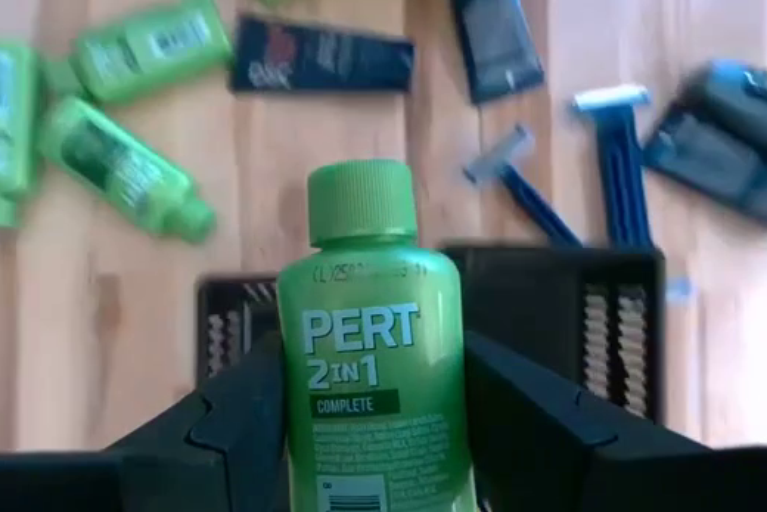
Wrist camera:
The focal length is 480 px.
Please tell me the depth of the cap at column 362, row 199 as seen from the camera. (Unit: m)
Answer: Close to 0.094 m.
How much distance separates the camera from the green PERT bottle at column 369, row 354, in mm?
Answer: It's 86 mm away.
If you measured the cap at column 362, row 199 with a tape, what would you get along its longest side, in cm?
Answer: 2.2 cm end to end.
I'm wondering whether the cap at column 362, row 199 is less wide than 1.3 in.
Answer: yes
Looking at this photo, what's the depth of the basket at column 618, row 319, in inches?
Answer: 9.5 in.
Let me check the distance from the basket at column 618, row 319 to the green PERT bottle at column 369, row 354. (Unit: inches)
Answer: That's roughly 8.3 in.
